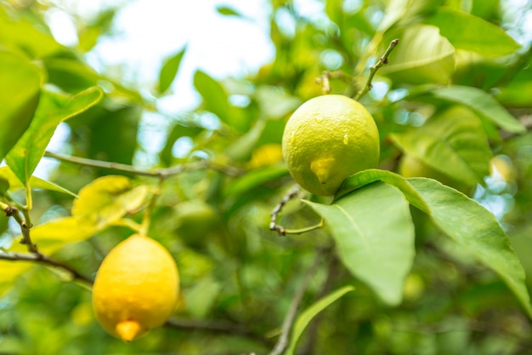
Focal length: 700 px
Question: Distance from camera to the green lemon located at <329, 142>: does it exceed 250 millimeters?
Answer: yes

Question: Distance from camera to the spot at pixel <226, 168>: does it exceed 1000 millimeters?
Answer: no

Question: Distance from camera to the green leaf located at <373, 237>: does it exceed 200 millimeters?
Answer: yes

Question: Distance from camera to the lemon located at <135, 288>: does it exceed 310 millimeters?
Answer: yes

